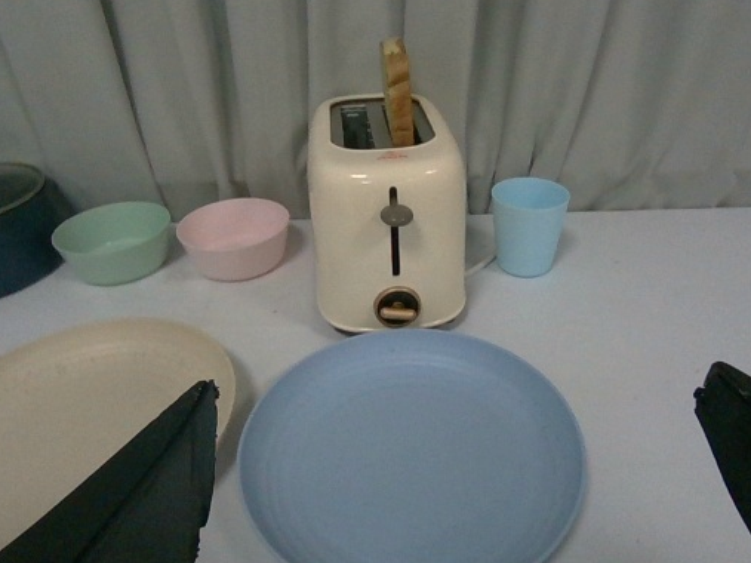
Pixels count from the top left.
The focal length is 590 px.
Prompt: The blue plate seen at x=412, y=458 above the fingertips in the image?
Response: No

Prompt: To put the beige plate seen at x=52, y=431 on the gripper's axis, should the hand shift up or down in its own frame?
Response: down

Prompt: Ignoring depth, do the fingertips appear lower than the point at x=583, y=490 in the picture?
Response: No

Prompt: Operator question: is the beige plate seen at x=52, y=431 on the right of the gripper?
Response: No

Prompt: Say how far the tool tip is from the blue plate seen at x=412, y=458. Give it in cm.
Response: 32.5

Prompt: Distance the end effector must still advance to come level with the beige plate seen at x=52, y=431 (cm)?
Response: 23.0

